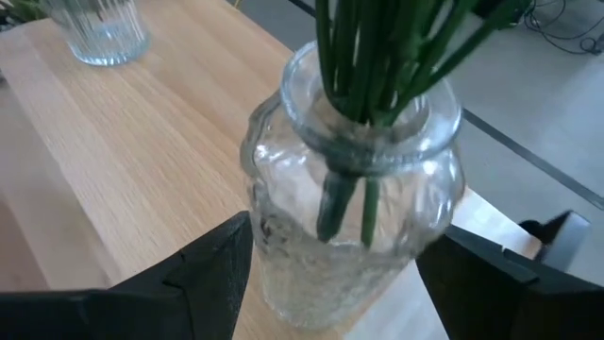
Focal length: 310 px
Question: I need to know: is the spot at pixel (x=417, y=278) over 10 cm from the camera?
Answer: yes

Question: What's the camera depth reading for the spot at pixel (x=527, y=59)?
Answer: 201.3 cm

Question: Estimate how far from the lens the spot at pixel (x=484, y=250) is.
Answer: 7.4 cm

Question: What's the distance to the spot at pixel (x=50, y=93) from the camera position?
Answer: 22.3 cm

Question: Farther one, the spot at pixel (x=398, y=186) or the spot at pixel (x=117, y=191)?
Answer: the spot at pixel (x=117, y=191)

